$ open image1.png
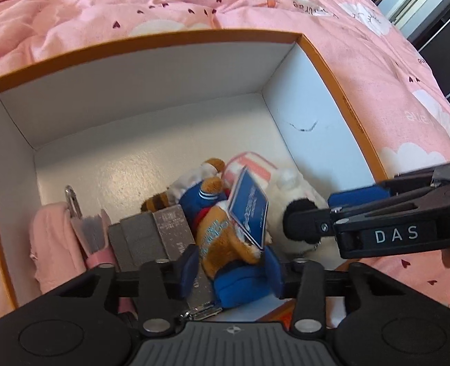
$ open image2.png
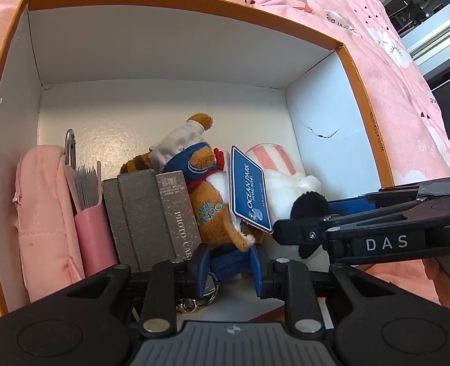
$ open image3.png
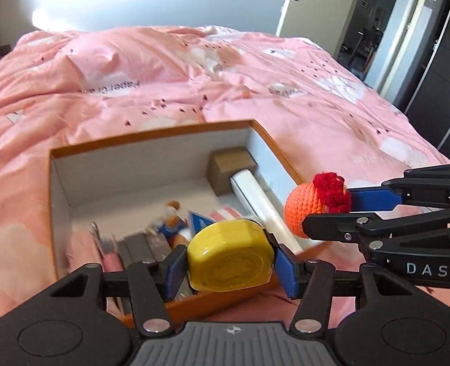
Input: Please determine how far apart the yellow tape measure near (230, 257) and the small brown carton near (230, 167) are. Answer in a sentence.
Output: The distance is about 26.1 cm.
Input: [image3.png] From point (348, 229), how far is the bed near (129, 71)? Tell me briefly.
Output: Looks like 65.8 cm.
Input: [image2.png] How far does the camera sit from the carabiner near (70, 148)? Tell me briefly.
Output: Close to 14.4 cm.
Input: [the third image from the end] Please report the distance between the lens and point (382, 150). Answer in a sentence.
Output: That's 26.1 cm.
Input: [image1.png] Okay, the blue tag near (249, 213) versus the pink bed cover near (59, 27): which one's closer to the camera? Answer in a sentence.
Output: It looks like the blue tag is nearer.
